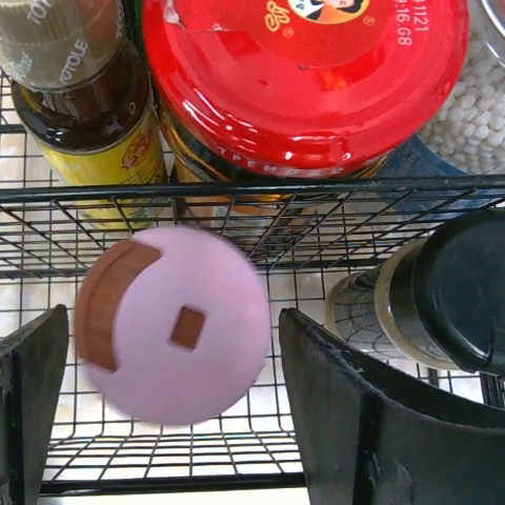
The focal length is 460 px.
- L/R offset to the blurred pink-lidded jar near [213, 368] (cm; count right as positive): +1.0
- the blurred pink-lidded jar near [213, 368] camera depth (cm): 9.9
